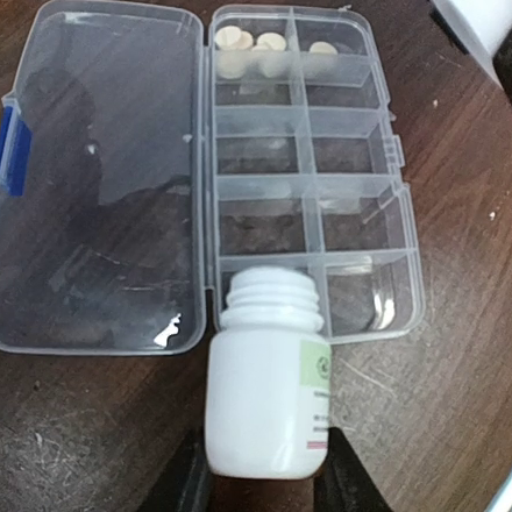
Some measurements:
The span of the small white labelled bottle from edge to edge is 2.6 cm.
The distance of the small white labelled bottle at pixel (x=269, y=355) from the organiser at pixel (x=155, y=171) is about 8.5 cm.
